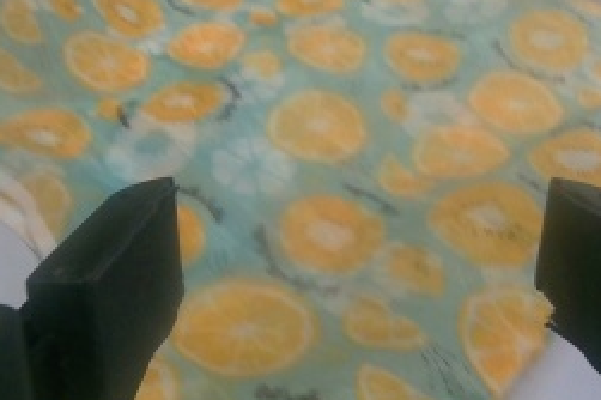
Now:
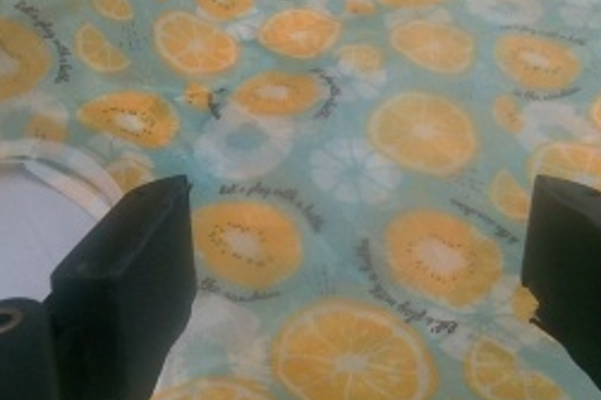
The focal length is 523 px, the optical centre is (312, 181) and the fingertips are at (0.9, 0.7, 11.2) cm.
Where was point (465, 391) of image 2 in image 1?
[341, 340]
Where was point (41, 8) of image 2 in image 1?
out of view
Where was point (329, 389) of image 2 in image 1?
[221, 352]
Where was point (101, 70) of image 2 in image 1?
[13, 91]
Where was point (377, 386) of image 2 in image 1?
[264, 346]
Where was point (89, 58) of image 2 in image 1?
[1, 80]
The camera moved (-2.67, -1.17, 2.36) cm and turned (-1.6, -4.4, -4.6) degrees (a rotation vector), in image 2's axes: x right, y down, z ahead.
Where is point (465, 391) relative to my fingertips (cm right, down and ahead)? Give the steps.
Match in image 1: (341, 340)
Lens distortion: small
Without the rotation = (341, 340) rotated by (1.6, 4.4, 4.6) degrees = (369, 329)
Shift in x = 369 - 465 = -96 px
Pixels from centre = 369 - 312 = 57 px
Depth = (focal length × move right - pixels from centre × move ahead) / shift = (523 × (-2.67) - 57 × 2.36) / (-96) = (-1396.41 - 134.52) / (-96) = -1530.93 / (-96) = 15.9 cm
Right of the camera = (x - centre x) × depth / focal length = (465 - 312) × 15.9 / 523 = 4.7 cm
Down from the camera = (y - centre y) × depth / focal length = (391 - 181) × 15.9 / 523 = 6.4 cm
Offset = (right, down, depth) - fingertips = (4.7, 6.4, 15.9) - (0.9, 0.7, 11.2) = (3.8, 5.7, 4.7) cm
Between the fingers? no
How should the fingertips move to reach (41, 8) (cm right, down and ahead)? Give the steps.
Match in image 1: out of view, so can't triangulate
Estimated depth ≈ 26.3 cm
Right of the camera ≈ -13.8 cm
Down from the camera ≈ -8.8 cm
Offset = (right, down, depth) - fingertips = (-13.8, -8.8, 26.3) - (0.9, 0.7, 11.2) = (-14.7, -9.5, 15.1) cm
Between the fingers? no
